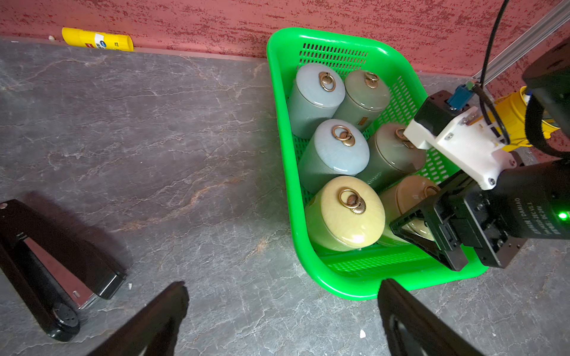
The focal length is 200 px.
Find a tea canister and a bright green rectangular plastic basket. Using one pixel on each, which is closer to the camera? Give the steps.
Tea canister: pixel (317, 92), depth ≈ 28.6 cm
Bright green rectangular plastic basket: pixel (416, 272), depth ≈ 20.8 cm
Compare the depths: 20.8 < 28.6
Closer to the camera: bright green rectangular plastic basket
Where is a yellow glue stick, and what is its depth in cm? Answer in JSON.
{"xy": [78, 37], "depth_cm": 34.6}
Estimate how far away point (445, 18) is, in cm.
45.8
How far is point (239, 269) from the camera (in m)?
0.260
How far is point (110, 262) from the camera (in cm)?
22.2
